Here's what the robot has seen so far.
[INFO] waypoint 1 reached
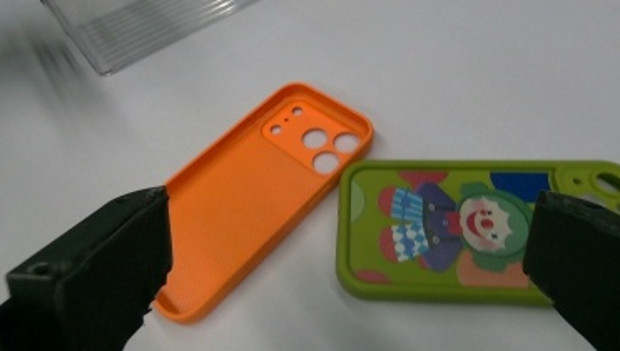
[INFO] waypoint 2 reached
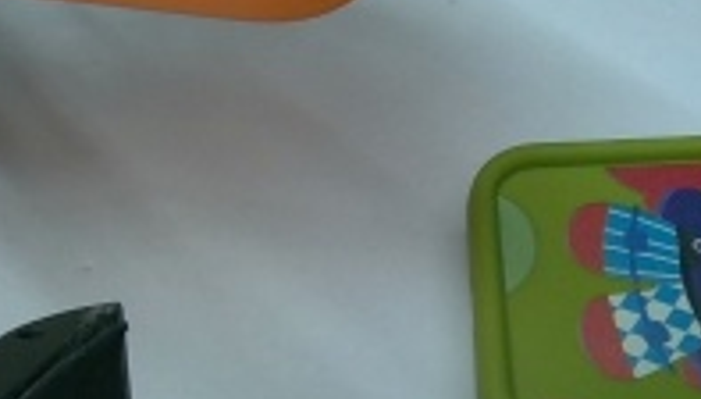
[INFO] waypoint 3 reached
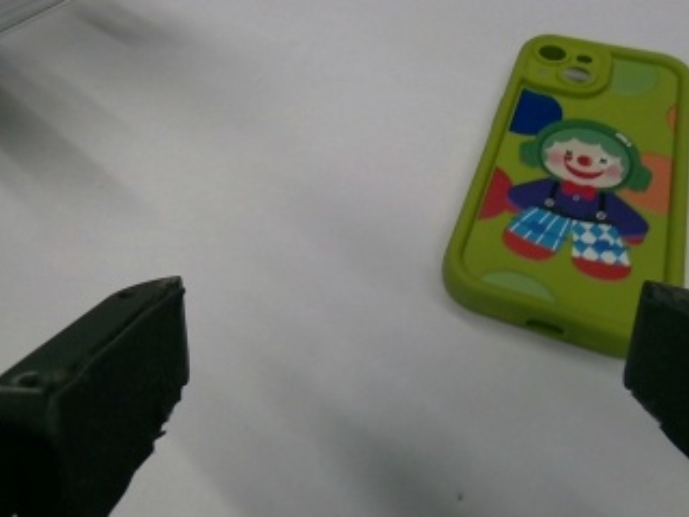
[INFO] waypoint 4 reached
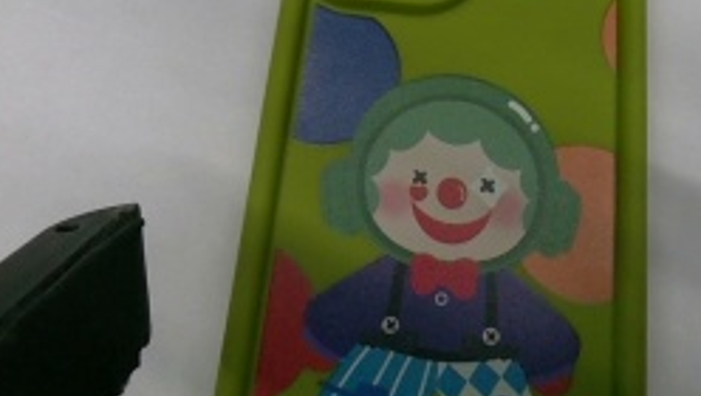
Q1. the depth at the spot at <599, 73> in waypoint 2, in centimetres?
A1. 20

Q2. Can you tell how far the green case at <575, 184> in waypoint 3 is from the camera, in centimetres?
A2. 17

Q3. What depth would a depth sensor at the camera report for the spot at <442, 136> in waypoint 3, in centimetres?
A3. 20

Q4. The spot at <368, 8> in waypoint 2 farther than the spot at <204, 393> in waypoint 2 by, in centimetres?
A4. 7

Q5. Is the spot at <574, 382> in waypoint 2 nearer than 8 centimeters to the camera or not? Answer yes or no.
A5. no

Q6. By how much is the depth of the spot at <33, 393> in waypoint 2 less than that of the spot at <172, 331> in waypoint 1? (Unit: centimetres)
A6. 10

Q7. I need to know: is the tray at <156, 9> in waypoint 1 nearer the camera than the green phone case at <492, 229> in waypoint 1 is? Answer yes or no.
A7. no

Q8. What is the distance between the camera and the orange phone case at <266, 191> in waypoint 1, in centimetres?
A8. 21

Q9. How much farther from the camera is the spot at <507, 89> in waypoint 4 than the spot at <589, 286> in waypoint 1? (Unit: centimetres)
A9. 5

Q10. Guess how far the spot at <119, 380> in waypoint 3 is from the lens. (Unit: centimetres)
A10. 7

